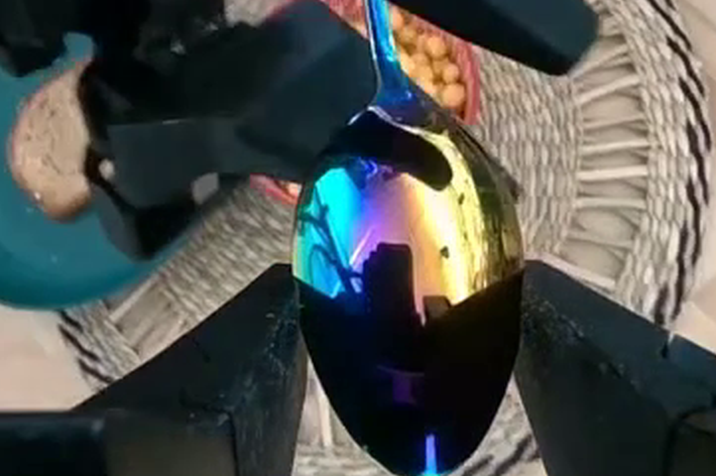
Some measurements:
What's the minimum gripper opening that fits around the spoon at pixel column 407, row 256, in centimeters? Probably around 3.5 cm.
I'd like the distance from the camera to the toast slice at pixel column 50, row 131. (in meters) Roughly 0.369 m.
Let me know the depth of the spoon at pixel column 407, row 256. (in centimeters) Somewhere near 8.9 cm.
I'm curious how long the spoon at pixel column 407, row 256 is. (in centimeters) Estimated 6.1 cm.
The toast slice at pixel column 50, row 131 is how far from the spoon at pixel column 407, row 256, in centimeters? I get 33.7 cm.
